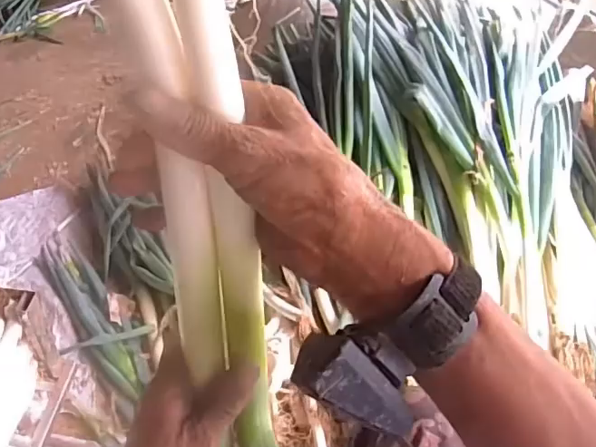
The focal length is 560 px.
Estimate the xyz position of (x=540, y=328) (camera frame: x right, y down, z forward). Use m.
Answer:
(0.455, 0.167, 0.944)

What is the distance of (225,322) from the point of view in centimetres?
32.2

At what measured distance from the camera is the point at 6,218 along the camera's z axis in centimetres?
147.8

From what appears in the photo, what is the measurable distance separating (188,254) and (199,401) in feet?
0.31

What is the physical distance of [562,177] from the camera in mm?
1086

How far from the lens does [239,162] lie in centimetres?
25.4

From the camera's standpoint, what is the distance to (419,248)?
25.7cm

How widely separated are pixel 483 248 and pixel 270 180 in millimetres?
817

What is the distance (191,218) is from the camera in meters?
0.30

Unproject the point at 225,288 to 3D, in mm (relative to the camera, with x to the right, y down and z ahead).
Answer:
(-41, 37, 312)

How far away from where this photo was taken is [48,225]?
1.47 metres

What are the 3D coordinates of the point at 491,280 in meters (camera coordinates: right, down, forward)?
(0.358, 0.088, 0.976)

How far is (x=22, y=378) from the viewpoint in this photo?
753 millimetres

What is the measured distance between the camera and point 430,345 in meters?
0.26
